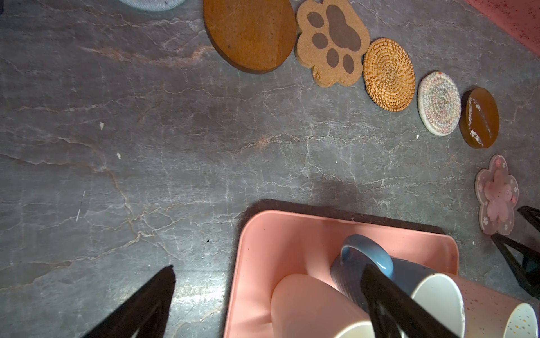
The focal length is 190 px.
[INFO] gripper advance to level with the tray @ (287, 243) (millimetres): 106
[INFO] the round brown disc coaster @ (250, 27) from fingertips, gripper axes (millimetres; use signs: + is right and up and forward): [-17, 124, 198]
[INFO] jaw tips to the blue mug forward along the gripper's pointing direction (millimetres): 51
[INFO] gripper lateral delta to the tray (millimetres; positive means right): 26
[INFO] the blue mug left-right offset from the fingertips (millimetres; count right as positive): 124
